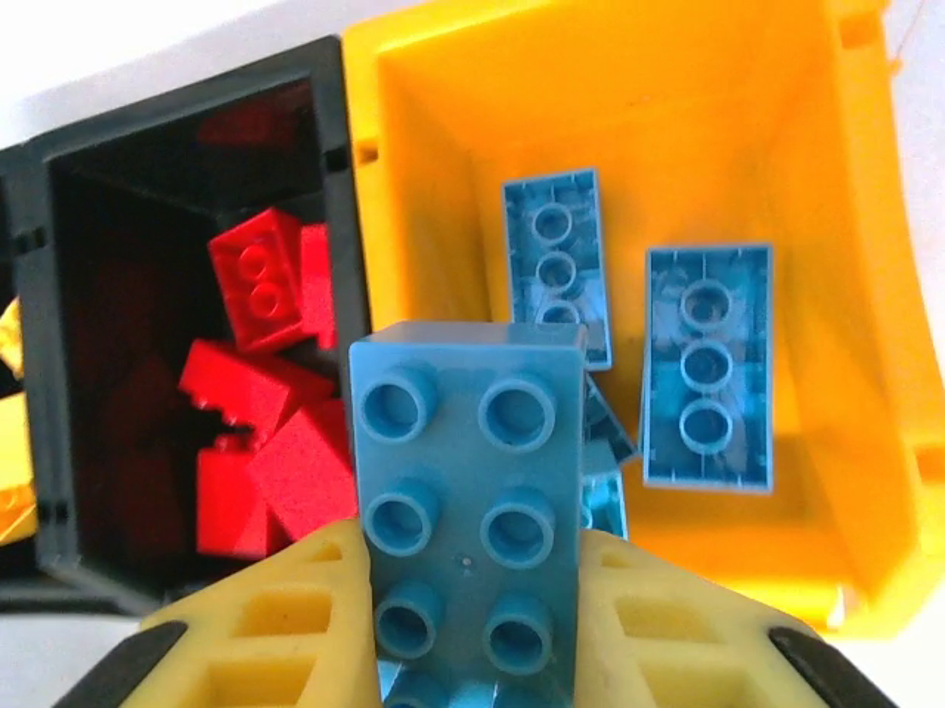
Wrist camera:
**Question:** Could you tell me the width of the blue brick at x=706, y=365, in centimeters? Use a full sentence.
**Answer:** For the blue brick at x=706, y=365, the width is 3.2 centimeters.

**Question:** Depth to the red lego at x=254, y=257, please. I need it in centimeters. Use a full sentence.
**Answer:** In camera coordinates, the red lego at x=254, y=257 has a depth of 22.9 centimeters.

**Question:** How long is it, the blue brick at x=706, y=365, in centimeters? Use a full sentence.
**Answer:** A ruler laid along the blue brick at x=706, y=365 would read about 6.4 centimeters.

**Question:** Which sits in front relative to the camera, the blue brick at x=706, y=365 or the blue lego at x=470, y=406? Use a full sentence.
**Answer:** Depth-wise, of the blue brick at x=706, y=365 and the blue lego at x=470, y=406, the nearer is the blue lego.

**Question:** I want to know how far the blue brick at x=706, y=365 is from the red lego at x=254, y=257. I need it in centimeters. Use a full sentence.
**Answer:** In the real scene, the blue brick at x=706, y=365 and the red lego at x=254, y=257 are separated by 17.1 centimeters, point to point.

